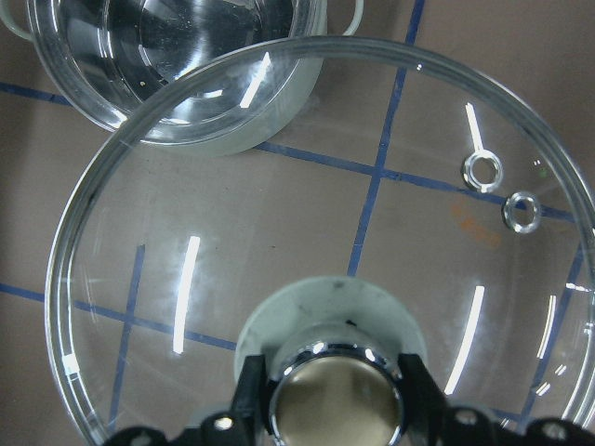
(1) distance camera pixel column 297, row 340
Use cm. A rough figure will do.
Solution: 14 centimeters
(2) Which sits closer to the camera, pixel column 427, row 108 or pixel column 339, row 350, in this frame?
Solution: Pixel column 339, row 350
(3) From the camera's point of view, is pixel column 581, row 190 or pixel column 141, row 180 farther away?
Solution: Pixel column 141, row 180
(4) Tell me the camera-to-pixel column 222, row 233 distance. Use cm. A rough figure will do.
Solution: 50 centimeters
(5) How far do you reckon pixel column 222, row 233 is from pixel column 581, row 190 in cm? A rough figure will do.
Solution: 38 centimeters
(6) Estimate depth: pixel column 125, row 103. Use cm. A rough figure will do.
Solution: 38 centimeters
